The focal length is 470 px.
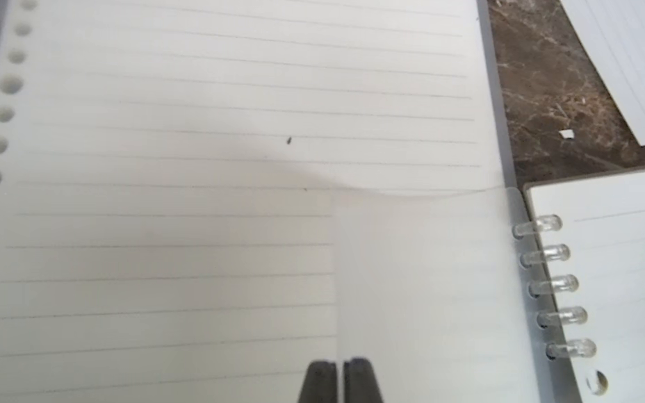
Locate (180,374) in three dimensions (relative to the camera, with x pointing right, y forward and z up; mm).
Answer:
(-41, 146, -45)

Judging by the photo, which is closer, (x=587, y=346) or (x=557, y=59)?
(x=587, y=346)

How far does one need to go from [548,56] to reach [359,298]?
0.436ft

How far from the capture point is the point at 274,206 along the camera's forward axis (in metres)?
0.160

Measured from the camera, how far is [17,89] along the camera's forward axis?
15.0 centimetres

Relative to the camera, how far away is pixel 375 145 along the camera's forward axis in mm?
171

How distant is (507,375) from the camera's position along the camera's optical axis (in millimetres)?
165

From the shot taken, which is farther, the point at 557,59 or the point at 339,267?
the point at 557,59

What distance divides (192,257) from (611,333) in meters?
0.149

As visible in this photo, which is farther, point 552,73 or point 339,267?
point 552,73

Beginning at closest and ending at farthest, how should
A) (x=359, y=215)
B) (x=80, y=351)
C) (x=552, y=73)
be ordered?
(x=80, y=351), (x=359, y=215), (x=552, y=73)

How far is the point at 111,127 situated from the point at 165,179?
0.079 ft

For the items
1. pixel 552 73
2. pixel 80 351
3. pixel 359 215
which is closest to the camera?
pixel 80 351

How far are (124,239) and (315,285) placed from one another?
0.200ft

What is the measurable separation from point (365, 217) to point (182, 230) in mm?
61

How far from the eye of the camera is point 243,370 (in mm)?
149

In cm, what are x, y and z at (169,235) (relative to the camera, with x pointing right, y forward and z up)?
(-4.8, 15.2, -0.9)

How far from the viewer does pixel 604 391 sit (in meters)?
0.170

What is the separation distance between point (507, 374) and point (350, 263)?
0.204ft

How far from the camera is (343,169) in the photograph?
16.7cm

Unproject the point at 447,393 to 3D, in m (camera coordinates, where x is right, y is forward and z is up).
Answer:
(0.040, 0.159, -0.056)

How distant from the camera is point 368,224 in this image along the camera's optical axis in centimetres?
16.5

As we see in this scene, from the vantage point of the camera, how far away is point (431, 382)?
0.159 meters
